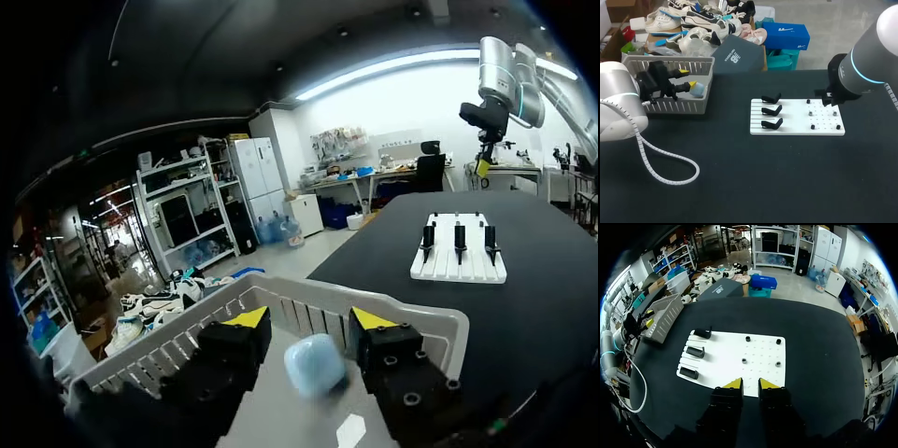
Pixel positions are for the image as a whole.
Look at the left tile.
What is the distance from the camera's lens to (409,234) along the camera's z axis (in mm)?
417

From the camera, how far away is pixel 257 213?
3272 millimetres

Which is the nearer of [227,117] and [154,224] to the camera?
[154,224]

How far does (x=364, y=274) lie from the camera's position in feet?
1.04

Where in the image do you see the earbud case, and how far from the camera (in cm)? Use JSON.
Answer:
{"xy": [314, 365], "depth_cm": 12.6}

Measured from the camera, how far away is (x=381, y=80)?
8.047 ft

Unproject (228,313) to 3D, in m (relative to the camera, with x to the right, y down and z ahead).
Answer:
(-0.104, 0.096, 0.213)

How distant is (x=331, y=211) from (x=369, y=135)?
1514 millimetres

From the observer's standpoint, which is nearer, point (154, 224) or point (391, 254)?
point (391, 254)

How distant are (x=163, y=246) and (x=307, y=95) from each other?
11.467ft

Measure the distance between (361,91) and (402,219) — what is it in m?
3.41

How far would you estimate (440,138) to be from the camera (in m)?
2.30

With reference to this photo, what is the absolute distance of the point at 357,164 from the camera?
3360 mm

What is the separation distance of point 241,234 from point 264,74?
3109 millimetres

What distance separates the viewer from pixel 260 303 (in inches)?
9.64

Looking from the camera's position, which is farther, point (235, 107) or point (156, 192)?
point (235, 107)

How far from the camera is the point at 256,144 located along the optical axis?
10.585ft

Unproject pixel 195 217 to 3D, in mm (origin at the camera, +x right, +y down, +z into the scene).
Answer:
(-1765, -257, 2599)

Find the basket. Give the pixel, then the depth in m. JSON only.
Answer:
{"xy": [374, 308], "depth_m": 0.135}
